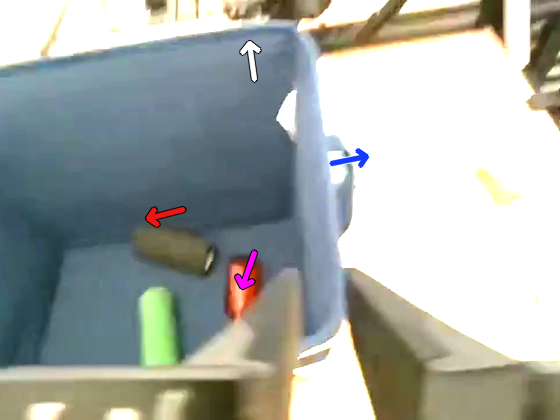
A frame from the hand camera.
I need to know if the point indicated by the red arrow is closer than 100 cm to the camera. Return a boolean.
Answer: true
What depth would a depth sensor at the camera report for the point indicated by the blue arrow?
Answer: 53.1 cm
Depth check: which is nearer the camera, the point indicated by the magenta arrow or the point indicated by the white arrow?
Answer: the point indicated by the white arrow
